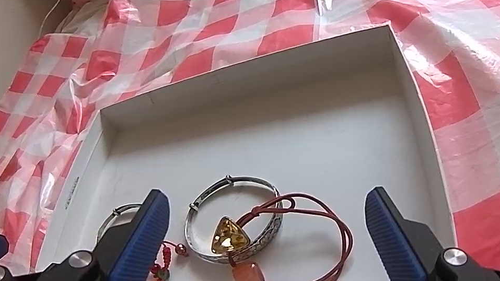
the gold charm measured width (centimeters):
2
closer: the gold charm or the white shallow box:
gold charm
